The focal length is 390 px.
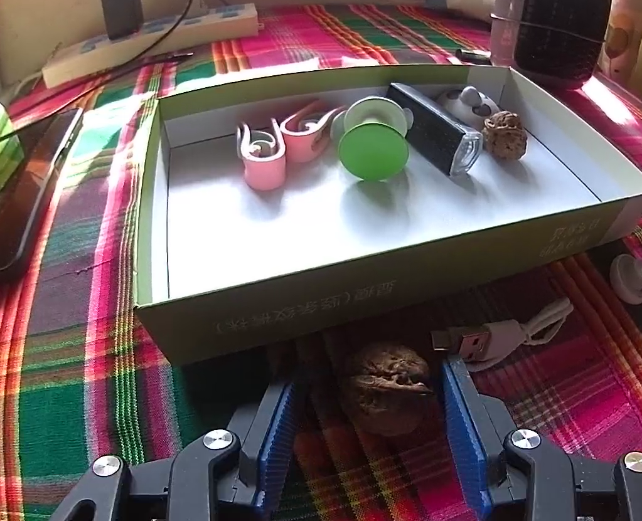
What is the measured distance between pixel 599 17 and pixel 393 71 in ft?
0.754

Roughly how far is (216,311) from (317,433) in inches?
1.96

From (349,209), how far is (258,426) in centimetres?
11.7

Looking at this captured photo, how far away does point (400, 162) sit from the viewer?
7.19 inches

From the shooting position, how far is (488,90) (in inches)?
9.59

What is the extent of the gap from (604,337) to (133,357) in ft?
0.633

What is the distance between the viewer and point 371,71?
215 millimetres

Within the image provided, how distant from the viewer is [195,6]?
0.354m

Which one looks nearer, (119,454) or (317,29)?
(119,454)

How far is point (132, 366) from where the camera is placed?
0.129m

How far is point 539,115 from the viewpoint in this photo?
219 millimetres

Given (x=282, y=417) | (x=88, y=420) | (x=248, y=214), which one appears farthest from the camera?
(x=248, y=214)

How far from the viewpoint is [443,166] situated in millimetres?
195

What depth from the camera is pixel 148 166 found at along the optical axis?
15.2 cm

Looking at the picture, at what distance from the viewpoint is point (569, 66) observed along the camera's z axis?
0.274m

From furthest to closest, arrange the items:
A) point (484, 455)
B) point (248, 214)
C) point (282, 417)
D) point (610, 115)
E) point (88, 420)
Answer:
point (610, 115) → point (248, 214) → point (88, 420) → point (282, 417) → point (484, 455)

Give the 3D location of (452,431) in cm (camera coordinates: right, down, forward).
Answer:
(3.4, 4.5, 9.1)

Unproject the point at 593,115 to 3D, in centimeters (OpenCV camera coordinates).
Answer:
(24.8, -13.9, 27.5)

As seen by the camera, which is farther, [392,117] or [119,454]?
[392,117]

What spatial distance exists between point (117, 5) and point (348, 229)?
378 millimetres

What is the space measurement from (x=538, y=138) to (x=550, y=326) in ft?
0.503

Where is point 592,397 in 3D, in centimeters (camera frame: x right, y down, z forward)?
(10.3, 5.3, 11.5)

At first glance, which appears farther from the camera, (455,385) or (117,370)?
(117,370)
